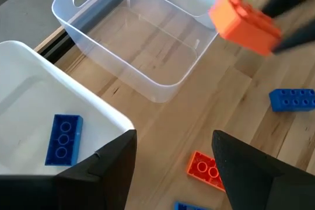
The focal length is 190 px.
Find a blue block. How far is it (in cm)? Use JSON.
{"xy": [63, 139], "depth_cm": 23.8}
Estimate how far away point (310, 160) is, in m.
0.280
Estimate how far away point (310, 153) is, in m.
0.284
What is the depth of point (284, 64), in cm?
33.4
